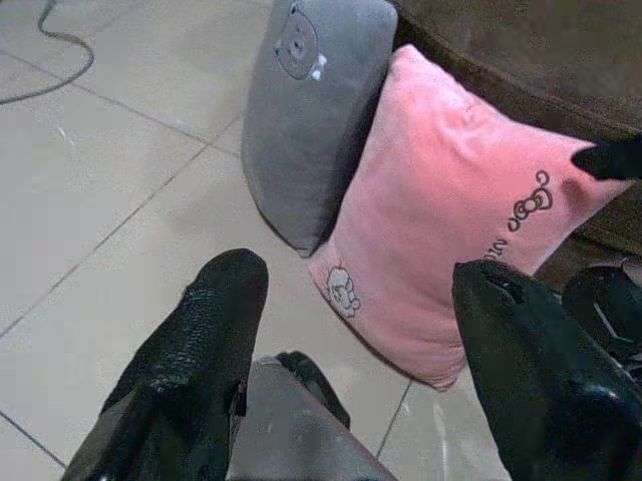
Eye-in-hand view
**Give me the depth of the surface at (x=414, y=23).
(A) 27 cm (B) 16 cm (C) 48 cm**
(C) 48 cm

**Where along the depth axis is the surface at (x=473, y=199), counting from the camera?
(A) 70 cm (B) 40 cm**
(B) 40 cm

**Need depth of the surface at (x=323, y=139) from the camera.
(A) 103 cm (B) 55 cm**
(B) 55 cm

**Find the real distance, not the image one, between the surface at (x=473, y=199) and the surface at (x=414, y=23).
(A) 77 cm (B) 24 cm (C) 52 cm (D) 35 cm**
(B) 24 cm

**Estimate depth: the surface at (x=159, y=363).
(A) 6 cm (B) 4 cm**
(A) 6 cm

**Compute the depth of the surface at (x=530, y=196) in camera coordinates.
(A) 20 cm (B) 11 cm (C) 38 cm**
(C) 38 cm

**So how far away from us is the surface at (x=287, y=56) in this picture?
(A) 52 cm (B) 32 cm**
(A) 52 cm

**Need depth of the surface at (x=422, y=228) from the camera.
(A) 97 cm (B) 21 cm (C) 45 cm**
(C) 45 cm

